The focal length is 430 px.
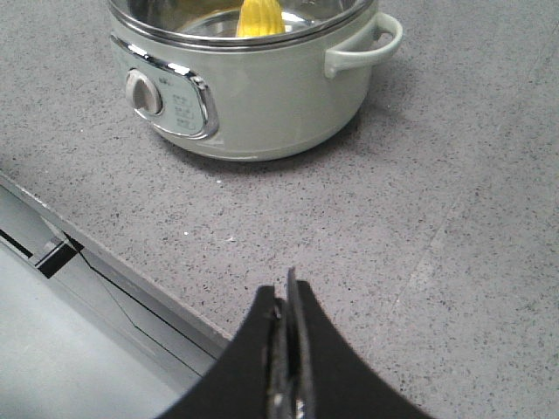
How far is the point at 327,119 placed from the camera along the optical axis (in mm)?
382

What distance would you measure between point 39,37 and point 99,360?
0.887 m

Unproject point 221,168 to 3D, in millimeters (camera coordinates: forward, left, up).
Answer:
(420, 54, 30)

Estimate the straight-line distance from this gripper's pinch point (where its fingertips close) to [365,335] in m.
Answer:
0.219

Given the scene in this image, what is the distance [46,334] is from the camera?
3.980 ft

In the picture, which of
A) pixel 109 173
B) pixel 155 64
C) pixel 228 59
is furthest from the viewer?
pixel 109 173

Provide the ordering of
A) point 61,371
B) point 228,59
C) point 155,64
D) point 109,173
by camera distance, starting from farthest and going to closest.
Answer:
point 61,371
point 109,173
point 155,64
point 228,59

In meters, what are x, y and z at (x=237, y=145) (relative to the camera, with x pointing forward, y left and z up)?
(0.375, 0.034, 0.047)

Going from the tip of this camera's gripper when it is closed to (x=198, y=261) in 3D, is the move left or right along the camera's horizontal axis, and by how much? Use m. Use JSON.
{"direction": "left", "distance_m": 0.068}

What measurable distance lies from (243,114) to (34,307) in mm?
1201

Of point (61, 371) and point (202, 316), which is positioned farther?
point (61, 371)

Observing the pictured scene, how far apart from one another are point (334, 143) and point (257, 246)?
0.143 metres

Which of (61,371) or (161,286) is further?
(61,371)

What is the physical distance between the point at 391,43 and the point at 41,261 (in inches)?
22.56

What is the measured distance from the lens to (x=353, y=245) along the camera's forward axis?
362 mm

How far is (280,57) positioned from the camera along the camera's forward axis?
31.3cm

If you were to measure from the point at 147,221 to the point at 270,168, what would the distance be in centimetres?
12.4

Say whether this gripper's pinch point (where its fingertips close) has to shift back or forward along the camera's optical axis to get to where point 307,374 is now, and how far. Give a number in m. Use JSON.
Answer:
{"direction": "back", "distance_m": 0.043}

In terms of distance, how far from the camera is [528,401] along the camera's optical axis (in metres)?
0.285

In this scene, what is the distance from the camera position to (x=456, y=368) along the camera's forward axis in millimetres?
299

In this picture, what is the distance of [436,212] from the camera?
38.1 centimetres

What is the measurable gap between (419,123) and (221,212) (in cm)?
22.9

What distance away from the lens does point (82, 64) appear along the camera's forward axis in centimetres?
53.5

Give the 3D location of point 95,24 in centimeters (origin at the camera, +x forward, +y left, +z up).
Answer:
(59.4, 24.8, 24.0)

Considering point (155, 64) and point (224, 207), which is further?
point (224, 207)

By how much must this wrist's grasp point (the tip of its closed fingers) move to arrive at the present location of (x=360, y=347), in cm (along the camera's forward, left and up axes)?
(19.3, -5.7, -7.5)

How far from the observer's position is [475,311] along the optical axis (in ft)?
1.064
